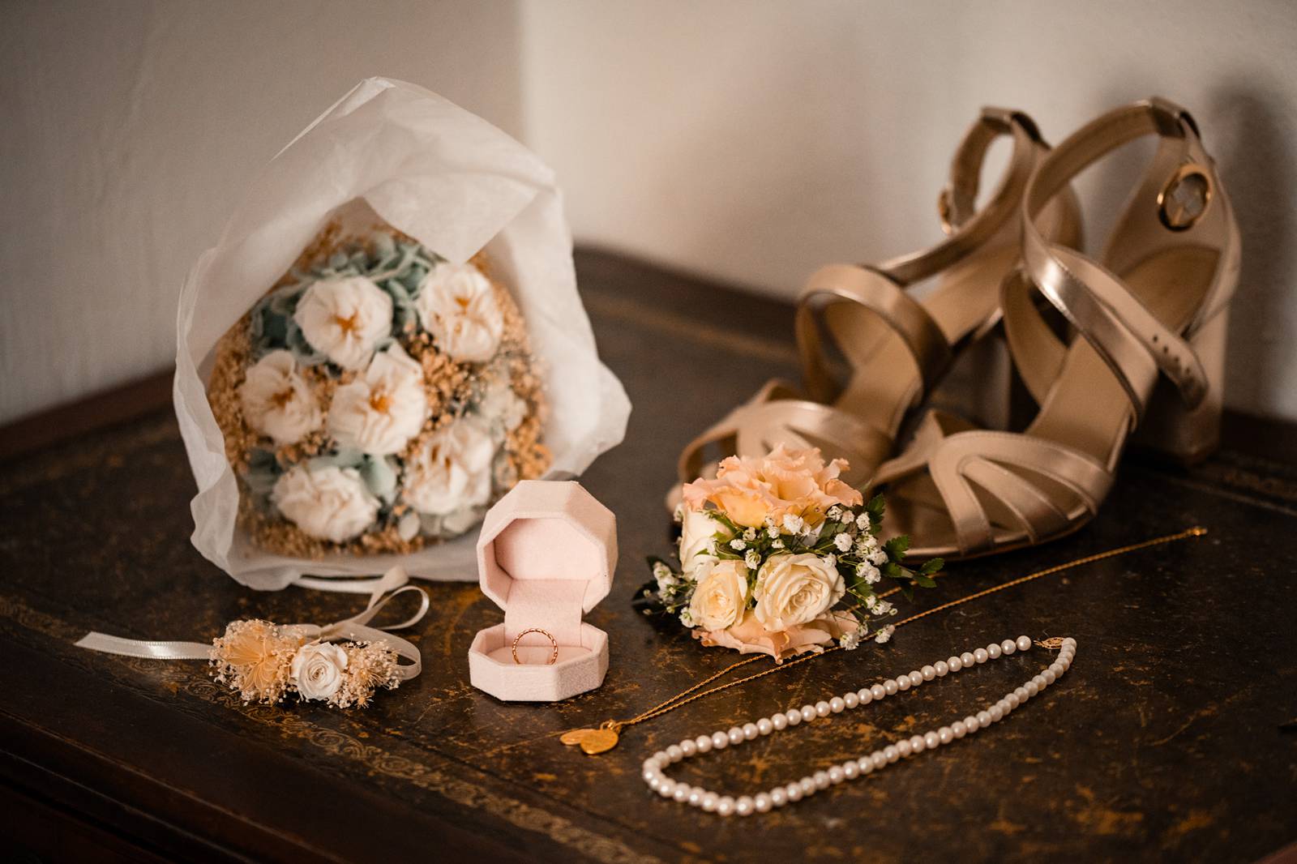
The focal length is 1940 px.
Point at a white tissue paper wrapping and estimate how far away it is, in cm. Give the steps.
Location: (447, 218)
Endpoints: (209, 557), (501, 133)
Apparent span = sqrt((501 - 209)^2 + (557 - 133)^2) = 515 px
True span: about 22.2 cm
Distance from the camera = focal length * true span / apparent span = 1940 * 22.2 / 515 = 83.6 cm
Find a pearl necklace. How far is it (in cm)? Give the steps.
Location: (838, 706)
Endpoints: (652, 788), (1076, 652)
Apparent span = sqrt((1076 - 652)^2 + (788 - 652)^2) = 445 px
True span: about 16.5 cm
Distance from the camera = focal length * true span / apparent span = 1940 * 16.5 / 445 = 71.9 cm
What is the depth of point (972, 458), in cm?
84.8
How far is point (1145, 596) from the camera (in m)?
0.821
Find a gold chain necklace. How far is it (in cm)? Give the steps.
Location: (685, 697)
Endpoints: (561, 738), (1199, 526)
Apparent span = sqrt((1199 - 561)^2 + (738 - 526)^2) = 672 px
True span: about 25.1 cm
Distance from the camera = focal length * true span / apparent span = 1940 * 25.1 / 672 = 72.5 cm
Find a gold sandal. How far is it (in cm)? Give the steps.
Location: (1102, 360)
Endpoints: (965, 554), (1206, 157)
Apparent span = sqrt((1206 - 965)^2 + (554 - 157)^2) = 464 px
True span: about 21.5 cm
Distance from the camera = focal length * true span / apparent span = 1940 * 21.5 / 464 = 89.9 cm
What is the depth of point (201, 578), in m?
0.849
